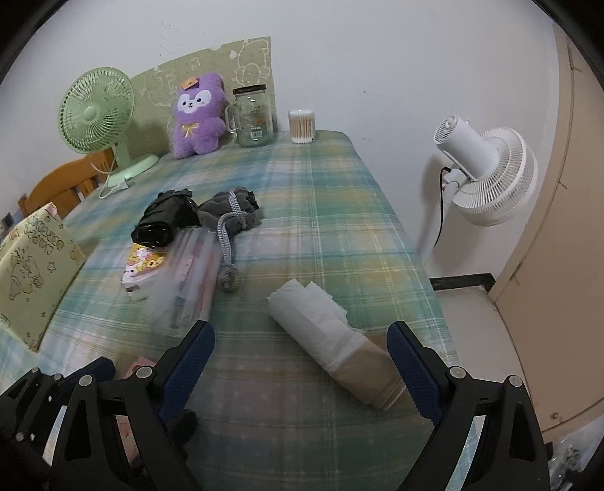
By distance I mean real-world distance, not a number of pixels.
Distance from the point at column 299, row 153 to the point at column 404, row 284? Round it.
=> 32 cm
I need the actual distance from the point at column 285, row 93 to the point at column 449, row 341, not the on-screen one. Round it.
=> 60 cm
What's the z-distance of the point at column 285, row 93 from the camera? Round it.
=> 47 cm
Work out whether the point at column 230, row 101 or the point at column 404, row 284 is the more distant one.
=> the point at column 230, row 101
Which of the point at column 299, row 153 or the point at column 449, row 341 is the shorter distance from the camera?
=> the point at column 449, row 341
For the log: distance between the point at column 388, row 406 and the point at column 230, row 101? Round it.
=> 65 cm
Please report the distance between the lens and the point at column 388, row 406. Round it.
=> 10 cm
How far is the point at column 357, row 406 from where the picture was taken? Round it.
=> 10 cm
